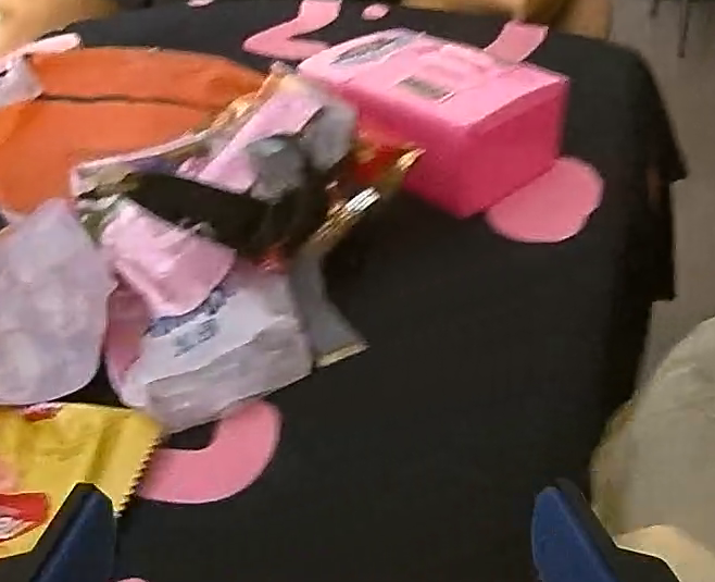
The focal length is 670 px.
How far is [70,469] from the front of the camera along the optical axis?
0.605ft

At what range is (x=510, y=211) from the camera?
283 millimetres

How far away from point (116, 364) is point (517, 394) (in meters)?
0.130

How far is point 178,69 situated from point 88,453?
19.1cm

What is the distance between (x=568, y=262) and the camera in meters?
0.252

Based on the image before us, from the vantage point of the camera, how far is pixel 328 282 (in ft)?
0.834

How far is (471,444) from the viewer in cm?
19.2

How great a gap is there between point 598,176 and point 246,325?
0.614ft

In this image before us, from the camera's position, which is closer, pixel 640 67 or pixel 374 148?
pixel 374 148

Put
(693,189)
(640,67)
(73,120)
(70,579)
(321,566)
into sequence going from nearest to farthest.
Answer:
(70,579)
(321,566)
(73,120)
(640,67)
(693,189)

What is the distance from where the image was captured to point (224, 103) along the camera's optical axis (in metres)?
0.293

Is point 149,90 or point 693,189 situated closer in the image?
point 149,90

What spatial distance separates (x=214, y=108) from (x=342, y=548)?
0.204 m

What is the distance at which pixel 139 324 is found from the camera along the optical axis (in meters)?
0.221

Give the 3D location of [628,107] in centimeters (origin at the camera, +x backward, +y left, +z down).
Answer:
(-36.6, -16.1, -10.9)

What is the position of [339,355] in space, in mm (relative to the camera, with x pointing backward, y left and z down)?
(-223, 6, 21)

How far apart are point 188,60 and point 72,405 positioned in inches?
7.12

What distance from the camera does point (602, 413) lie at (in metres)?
0.201

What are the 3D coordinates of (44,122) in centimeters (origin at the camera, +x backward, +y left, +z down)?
(-26.9, 13.8, -7.6)

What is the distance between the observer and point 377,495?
180 mm

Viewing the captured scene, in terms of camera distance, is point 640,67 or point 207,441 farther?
point 640,67

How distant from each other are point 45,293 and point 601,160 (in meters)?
0.258

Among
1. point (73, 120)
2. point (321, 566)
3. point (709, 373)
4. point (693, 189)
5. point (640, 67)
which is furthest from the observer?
point (693, 189)
